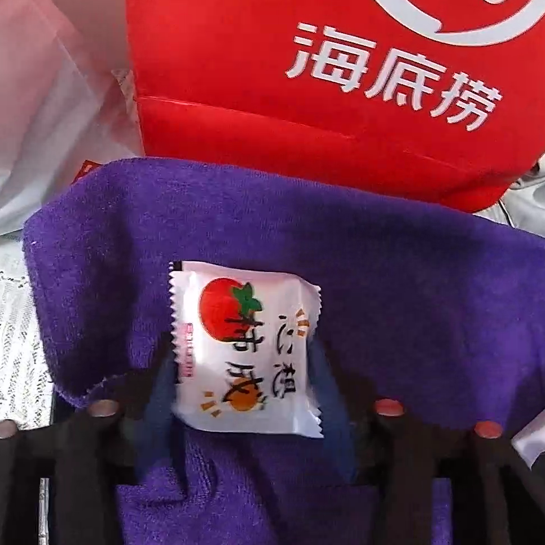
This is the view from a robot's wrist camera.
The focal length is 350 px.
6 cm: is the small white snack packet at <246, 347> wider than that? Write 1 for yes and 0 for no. 0
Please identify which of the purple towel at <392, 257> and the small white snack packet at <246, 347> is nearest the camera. small white snack packet
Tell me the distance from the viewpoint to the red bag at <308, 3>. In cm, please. 9.5
